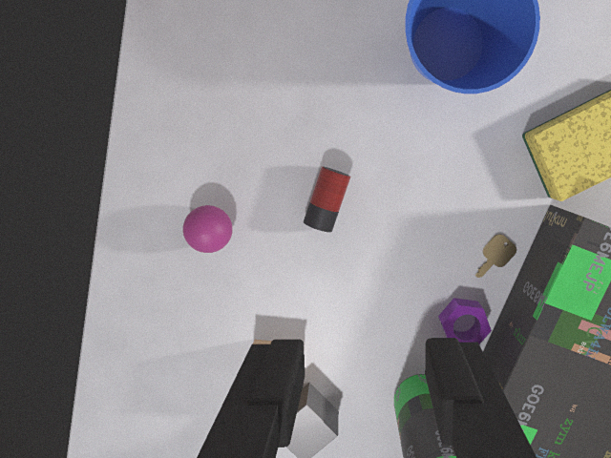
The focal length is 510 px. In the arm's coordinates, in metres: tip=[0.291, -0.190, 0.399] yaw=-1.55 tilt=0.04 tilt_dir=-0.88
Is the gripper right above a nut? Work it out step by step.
Nut: at (465, 308)
Going straight down, the gripper lands at: (351, 201)
Offset right in the image ≈ 0.098 m
Offset up in the image ≈ -0.092 m
Image right, in the arm's axes = (cos(yaw), sin(yaw)) = (cos(-1.55), sin(-1.55)) = (0.021, -1.000)
Image up, in the arm's axes = (-sin(yaw), cos(yaw)) = (1.000, 0.021)
Move = offset right × image right + offset up × image up = 0.098 × (0.021, -1.000) + (-0.092) × (1.000, 0.021) = (-0.090, -0.100) m
Goal = tip + move = (0.291, -0.190) + (-0.090, -0.100) = (0.201, -0.290) m
Length of the move = √((-0.090)² + (-0.100)²) = 0.135 m
Lined up (within 0.02 m)? 0.135 ≥ 0.02, so no
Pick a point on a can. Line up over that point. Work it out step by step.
Can: at (418, 421)
Going straight down, the gripper lands at: (351, 201)
Offset right in the image ≈ 0.050 m
Offset up in the image ≈ -0.165 m
Image right, in the arm's axes = (cos(yaw), sin(yaw)) = (cos(-1.55), sin(-1.55)) = (0.021, -1.000)
Image up, in the arm's axes = (-sin(yaw), cos(yaw)) = (1.000, 0.021)
Move = offset right × image right + offset up × image up = 0.050 × (0.021, -1.000) + (-0.165) × (1.000, 0.021) = (-0.164, -0.053) m
Goal = tip + move = (0.291, -0.190) + (-0.164, -0.053) = (0.127, -0.243) m
Length of the move = √((-0.164)² + (-0.053)²) = 0.172 m
Lined up to begin with (within 0.02 m)? 0.172 ≥ 0.02, so no
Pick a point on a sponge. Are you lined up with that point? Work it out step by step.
Sponge: at (594, 141)
Going straight down, the gripper lands at: (351, 201)
Offset right in the image ≈ 0.198 m
Offset up in the image ≈ 0.050 m
Image right, in the arm's axes = (cos(yaw), sin(yaw)) = (cos(-1.55), sin(-1.55)) = (0.021, -1.000)
Image up, in the arm's axes = (-sin(yaw), cos(yaw)) = (1.000, 0.021)
Move = offset right × image right + offset up × image up = 0.198 × (0.021, -1.000) + 0.050 × (1.000, 0.021) = (0.054, -0.197) m
Goal = tip + move = (0.291, -0.190) + (0.054, -0.197) = (0.345, -0.387) m
Length of the move = √(0.054² + (-0.197)²) = 0.204 m
Lined up (within 0.02 m)? 0.204 ≥ 0.02, so no
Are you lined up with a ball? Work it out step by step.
Ball: at (207, 229)
Going straight down, the gripper lands at: (351, 201)
Offset right in the image ≈ -0.114 m
Offset up in the image ≈ -0.015 m
Image right, in the arm's axes = (cos(yaw), sin(yaw)) = (cos(-1.55), sin(-1.55)) = (0.021, -1.000)
Image up, in the arm's axes = (-sin(yaw), cos(yaw)) = (1.000, 0.021)
Move = offset right × image right + offset up × image up = -0.114 × (0.021, -1.000) + (-0.015) × (1.000, 0.021) = (-0.017, 0.114) m
Goal = tip + move = (0.291, -0.190) + (-0.017, 0.114) = (0.274, -0.076) m
Length of the move = √((-0.017)² + 0.114²) = 0.115 m
Lined up (within 0.02 m)? 0.115 ≥ 0.02, so no
